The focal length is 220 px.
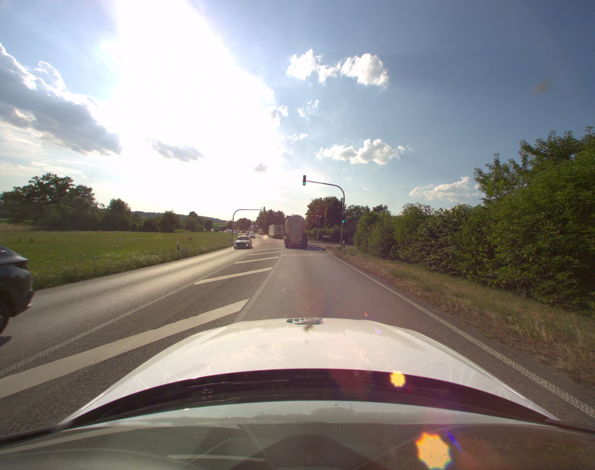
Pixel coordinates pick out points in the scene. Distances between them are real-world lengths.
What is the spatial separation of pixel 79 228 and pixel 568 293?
72.0 m

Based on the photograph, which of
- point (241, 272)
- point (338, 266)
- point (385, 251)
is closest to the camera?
point (241, 272)

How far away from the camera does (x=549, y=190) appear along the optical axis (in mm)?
5075

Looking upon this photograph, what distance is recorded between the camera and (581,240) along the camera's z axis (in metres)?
4.22

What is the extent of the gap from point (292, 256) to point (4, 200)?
83.4m

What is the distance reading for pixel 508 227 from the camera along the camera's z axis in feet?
18.0

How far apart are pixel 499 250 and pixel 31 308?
9.75 m

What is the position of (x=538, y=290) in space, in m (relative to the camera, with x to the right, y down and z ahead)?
(5.38, 1.28, 5.06)

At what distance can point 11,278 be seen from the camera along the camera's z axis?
340cm

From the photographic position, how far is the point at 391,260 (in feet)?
42.6

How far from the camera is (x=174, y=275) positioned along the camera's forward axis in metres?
8.57

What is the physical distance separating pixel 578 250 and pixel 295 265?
356 inches

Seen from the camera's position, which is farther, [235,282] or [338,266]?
[338,266]

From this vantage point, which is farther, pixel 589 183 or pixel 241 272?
pixel 241 272

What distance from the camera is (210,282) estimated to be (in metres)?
7.25

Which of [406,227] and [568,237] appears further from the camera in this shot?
[406,227]

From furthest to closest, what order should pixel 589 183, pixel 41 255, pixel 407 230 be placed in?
pixel 407 230, pixel 589 183, pixel 41 255

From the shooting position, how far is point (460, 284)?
665 cm

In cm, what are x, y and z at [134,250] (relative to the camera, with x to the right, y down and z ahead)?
(-1090, 108, 1452)

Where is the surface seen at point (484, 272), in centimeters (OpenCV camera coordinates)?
(546, 115, 667)

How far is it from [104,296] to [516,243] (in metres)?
10.4

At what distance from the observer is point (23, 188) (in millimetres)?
59677

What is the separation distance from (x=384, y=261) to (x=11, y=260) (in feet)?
42.3
